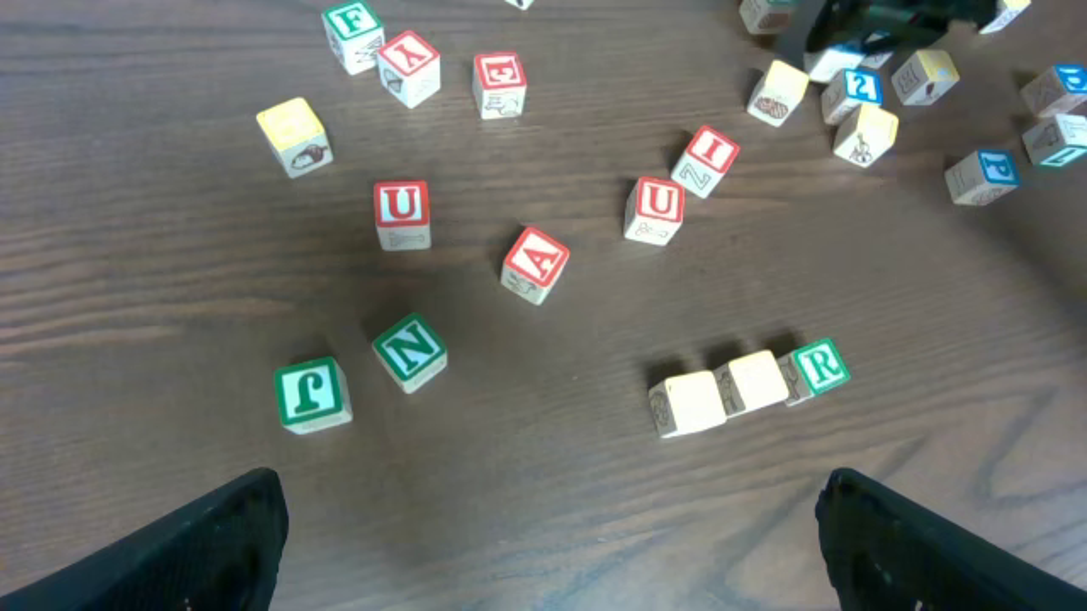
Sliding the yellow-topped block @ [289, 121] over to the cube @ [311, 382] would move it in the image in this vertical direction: down.
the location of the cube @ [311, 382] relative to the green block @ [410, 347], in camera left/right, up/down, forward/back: 4.5 cm left, 1.7 cm down and 1.6 cm back
